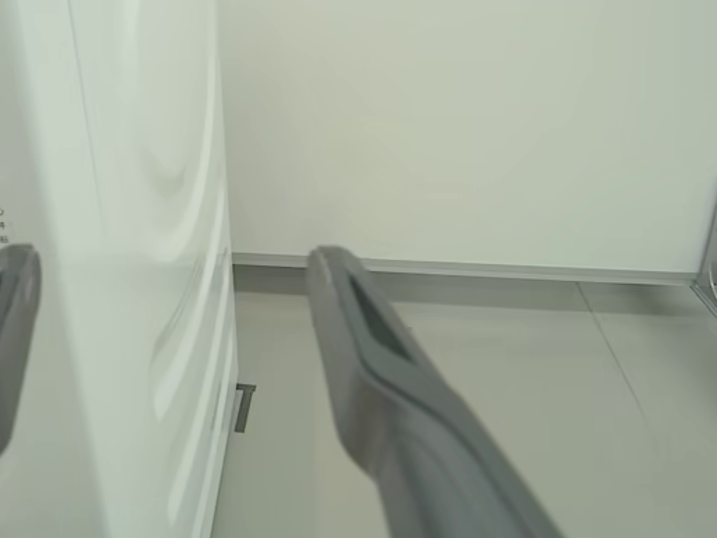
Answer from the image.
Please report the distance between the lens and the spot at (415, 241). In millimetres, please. 977 mm.
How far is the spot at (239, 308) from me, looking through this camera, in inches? 40.0 in.
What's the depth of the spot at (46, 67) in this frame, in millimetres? 236 mm.
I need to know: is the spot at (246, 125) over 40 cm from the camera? Yes.
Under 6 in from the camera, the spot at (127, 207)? No.
